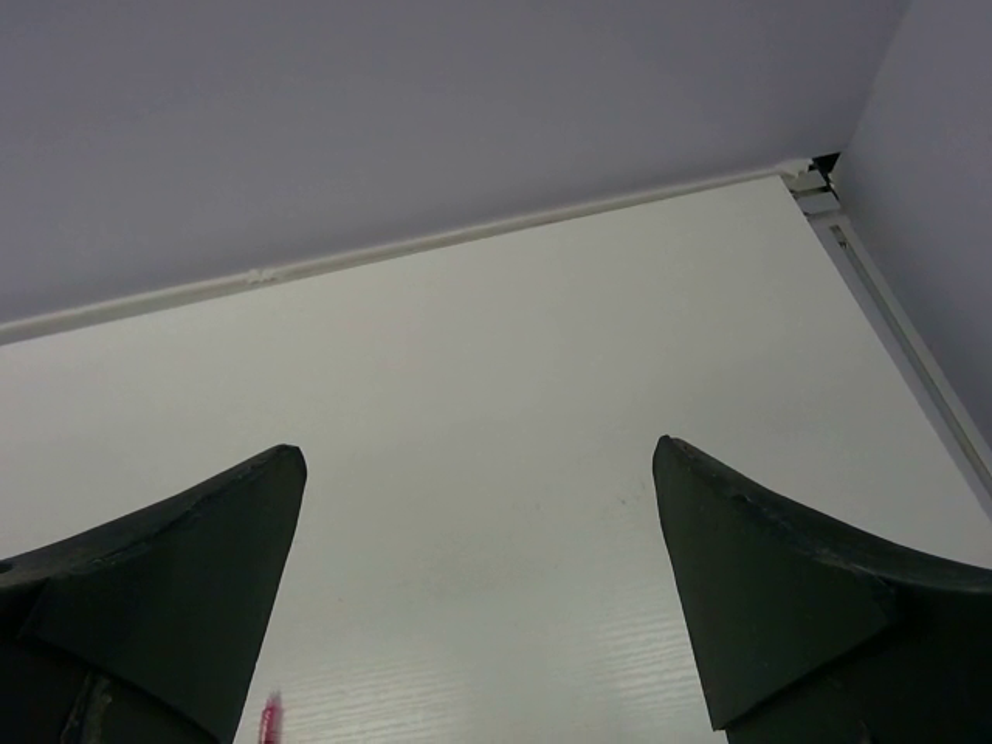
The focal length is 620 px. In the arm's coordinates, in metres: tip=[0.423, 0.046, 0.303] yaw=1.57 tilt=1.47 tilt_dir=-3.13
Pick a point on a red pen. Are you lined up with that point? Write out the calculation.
Red pen: at (267, 723)
Spot straight below the gripper: (551, 655)
Offset right in the image ≈ -0.175 m
Offset up in the image ≈ -0.036 m
Image right, in the arm's axes = (cos(yaw), sin(yaw)) = (cos(1.57), sin(1.57)) = (0.001, 1.000)
Image up, in the arm's axes = (-sin(yaw), cos(yaw)) = (-1.000, 0.001)
Move = offset right × image right + offset up × image up = -0.175 × (0.001, 1.000) + (-0.036) × (-1.000, 0.001) = (0.036, -0.175) m
New position = tip + move = (0.423, 0.046) + (0.036, -0.175) = (0.459, -0.129) m
Length of the move = √(0.036² + (-0.175)²) = 0.179 m
Lined up (within 0.02 m)? 0.179 ≥ 0.02, so no
